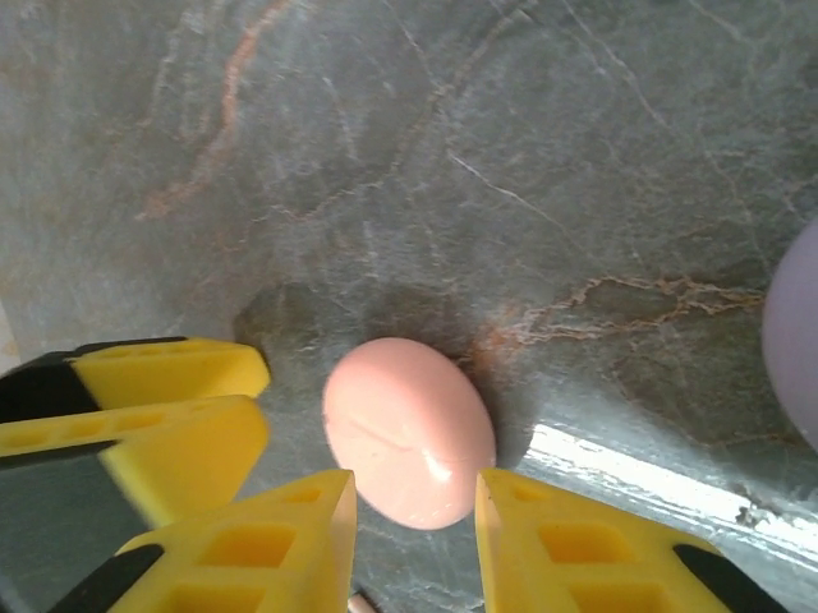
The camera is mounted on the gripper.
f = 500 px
Measure the gap from the fingertips to the lilac round case at column 790, row 309. Tell me briefly.
Answer: Looks like 0.066 m.
Give me the fingertip distance to the salmon-pink charging case at column 407, row 424. Answer in a sentence.
Answer: It measures 0.020 m.
